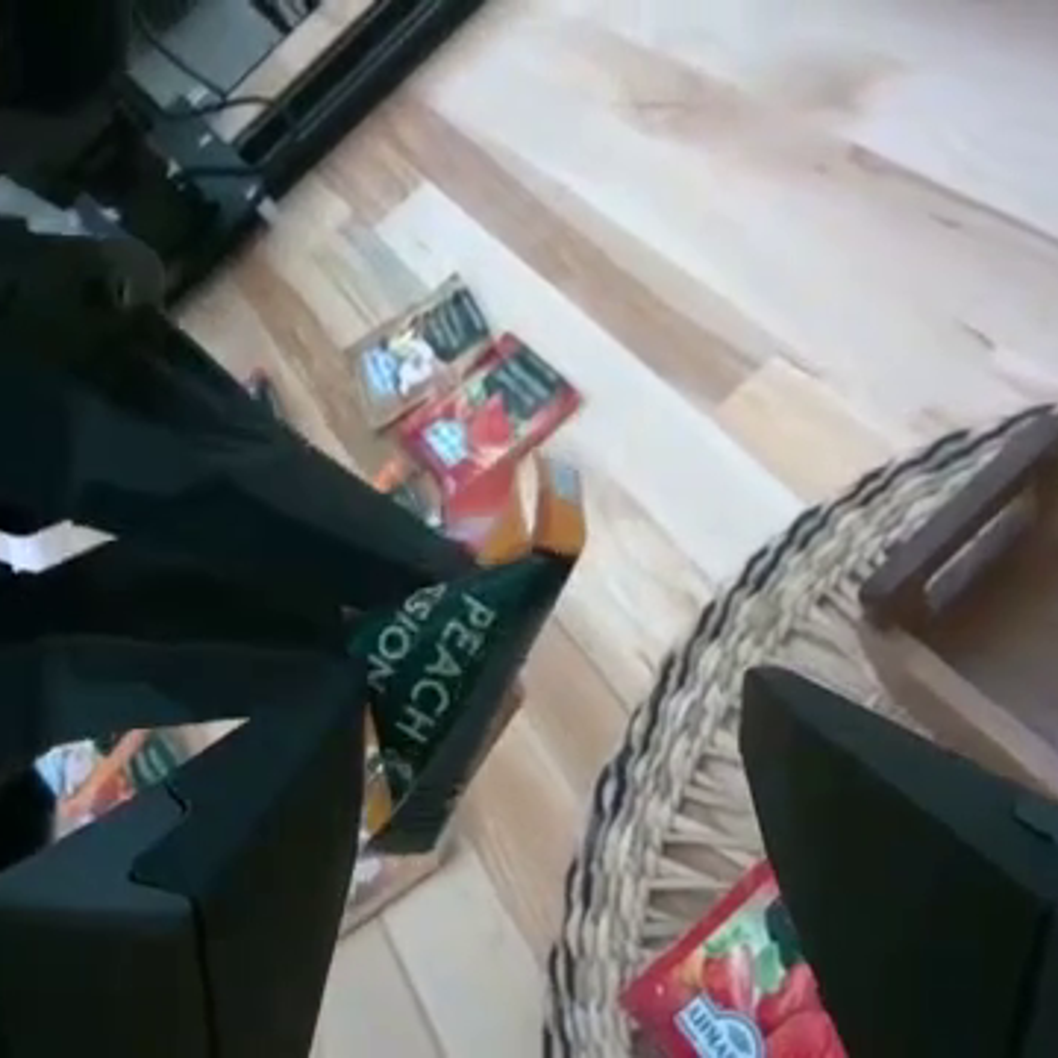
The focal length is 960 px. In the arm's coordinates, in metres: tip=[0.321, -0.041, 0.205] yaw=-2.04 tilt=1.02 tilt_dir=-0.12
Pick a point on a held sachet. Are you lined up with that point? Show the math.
Held sachet: at (456, 683)
Going straight down, the gripper lands at: (557, 696)
Error right in the picture ≈ -0.009 m
Error up in the picture ≈ 0.001 m
Picture right, in the arm's axes = (cos(yaw), sin(yaw)) = (cos(-2.04), sin(-2.04)) = (-0.452, -0.892)
Picture up, in the arm's axes = (-sin(yaw), cos(yaw)) = (0.892, -0.452)
Move = error right × picture right + error up × picture up = -0.009 × (-0.452, -0.892) + 0.001 × (0.892, -0.452) = (0.005, 0.008) m
New position = tip + move = (0.321, -0.041) + (0.005, 0.008) = (0.326, -0.033) m
Length of the move = √(0.005² + 0.008²) = 0.009 m
Lined up (within 0.02 m)? 0.009 < 0.02, so yes
